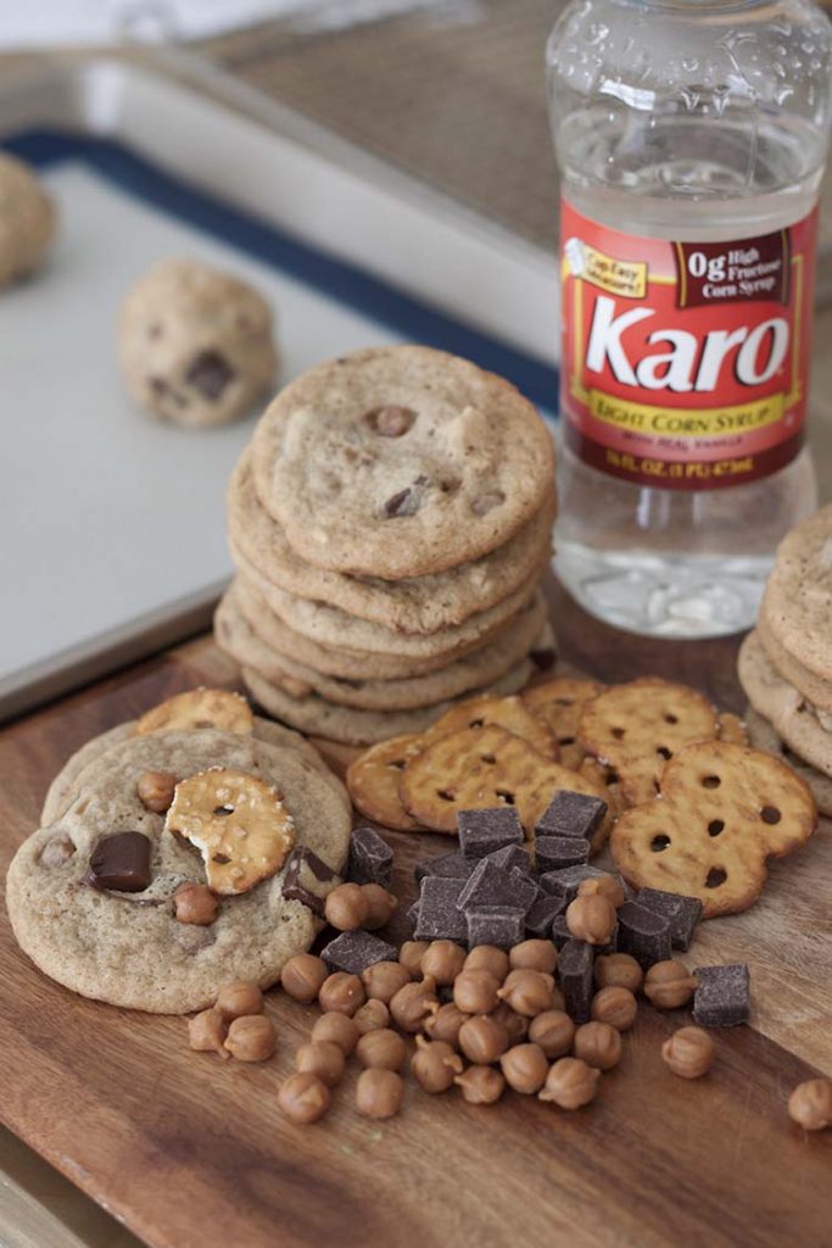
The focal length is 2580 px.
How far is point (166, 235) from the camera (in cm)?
91.5
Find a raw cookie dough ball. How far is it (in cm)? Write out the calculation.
Position in the image: (196, 344)
Opposite edges: (149, 272), (244, 414)
Span in the image = √((244 - 149)² + (414 - 272)²) = 171 px
Real span ≈ 5.3 cm
Depth = focal length × real span / span in the image = 2580 × 5.3 / 171 = 80.0 cm
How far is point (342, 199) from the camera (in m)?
0.893
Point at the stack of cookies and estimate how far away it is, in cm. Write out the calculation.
Position in the image: (387, 544)
Opposite edges: (331, 739), (445, 354)
Span in the image = √((445 - 331)² + (739 - 354)²) = 402 px
Real span ≈ 10.0 cm
Depth = focal length × real span / span in the image = 2580 × 10.0 / 402 = 64.2 cm
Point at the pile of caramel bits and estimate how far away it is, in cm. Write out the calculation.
Position in the image: (473, 1025)
Opposite edges: (312, 1032), (705, 1032)
Span in the image = 705 - 312 = 393 px
Real span ≈ 8.7 cm
Depth = focal length × real span / span in the image = 2580 × 8.7 / 393 = 57.1 cm
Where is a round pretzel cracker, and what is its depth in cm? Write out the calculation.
Position in the image: (715, 826)
Opposite edges: (620, 872), (804, 784)
Span in the image = √((804 - 620)² + (872 - 784)²) = 204 px
Real span ≈ 4.9 cm
Depth = focal length × real span / span in the image = 2580 × 4.9 / 204 = 62.0 cm
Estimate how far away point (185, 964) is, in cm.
58.6
